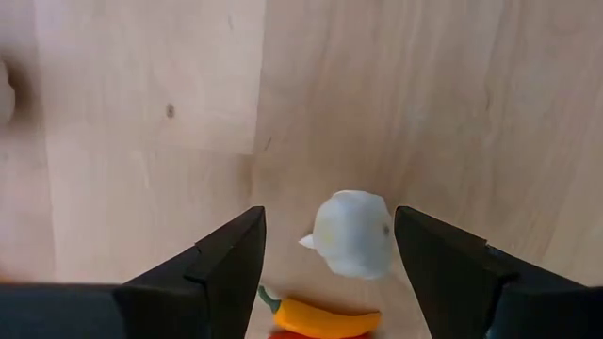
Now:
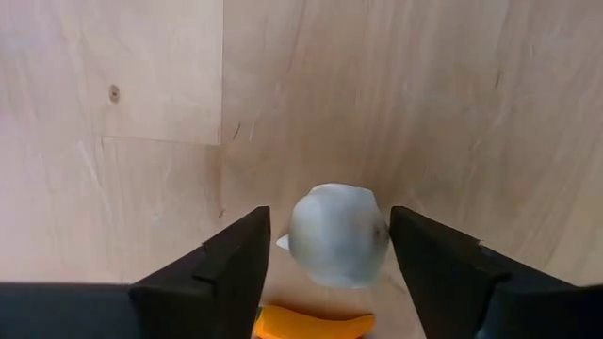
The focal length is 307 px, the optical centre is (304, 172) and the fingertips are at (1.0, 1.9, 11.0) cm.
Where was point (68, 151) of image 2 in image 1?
[127, 157]
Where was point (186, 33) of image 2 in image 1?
[233, 61]
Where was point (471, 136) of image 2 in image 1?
[466, 151]
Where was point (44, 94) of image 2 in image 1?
[114, 109]
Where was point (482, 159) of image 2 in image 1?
[477, 171]
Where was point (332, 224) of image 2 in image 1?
[347, 220]
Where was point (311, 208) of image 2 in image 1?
[330, 210]
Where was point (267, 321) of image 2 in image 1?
[287, 311]
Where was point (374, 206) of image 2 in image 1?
[384, 210]
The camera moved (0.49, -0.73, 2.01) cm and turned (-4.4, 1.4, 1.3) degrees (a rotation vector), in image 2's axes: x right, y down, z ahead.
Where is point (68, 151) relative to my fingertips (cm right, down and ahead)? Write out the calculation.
Same point in image 1: (127, 157)
Lens distortion: small
Without the rotation = (127, 157) rotated by (4.4, -1.4, -1.3) degrees = (115, 137)
Shift in x = 115 - 68 = 47 px
Pixels from centre = 115 - 304 = -189 px
Depth = (focal length * move right - pixels from centre * move ahead) / shift = (307 * 0.49 - (-189) * 2.01) / 47 = (150.43 - (-379.89)) / 47 = 530.32 / 47 = 11.3 cm
Right of the camera = (x - centre x) * depth / focal length = (68 - 304) * 11.3 / 307 = -8.7 cm
Down from the camera = (y - centre y) * depth / focal length = (151 - 172) * 11.3 / 307 = -0.8 cm
Offset = (right, down, depth) - fingertips = (-8.7, -0.8, 11.3) - (1.0, 1.9, 11.0) = (-9.7, -2.7, 0.3) cm
Between the fingers? no
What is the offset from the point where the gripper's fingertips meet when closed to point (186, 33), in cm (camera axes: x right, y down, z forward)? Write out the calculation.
Same point in image 1: (233, 61)
Lens distortion: small
Without the rotation = (233, 61) rotated by (4.4, -1.4, -1.3) degrees = (220, 35)
Shift in x = 220 - 186 = 34 px
Pixels from centre = 220 - 304 = -84 px
Depth = (focal length * move right - pixels from centre * move ahead) / shift = (307 * 0.49 - (-84) * 2.01) / 34 = (150.43 - (-168.84)) / 34 = 319.27 / 34 = 9.4 cm
Right of the camera = (x - centre x) * depth / focal length = (186 - 304) * 9.4 / 307 = -3.6 cm
Down from the camera = (y - centre y) * depth / focal length = (33 - 172) * 9.4 / 307 = -4.3 cm
Offset = (right, down, depth) - fingertips = (-3.6, -4.3, 9.4) - (1.0, 1.9, 11.0) = (-4.6, -6.2, -1.6) cm
Between the fingers? no
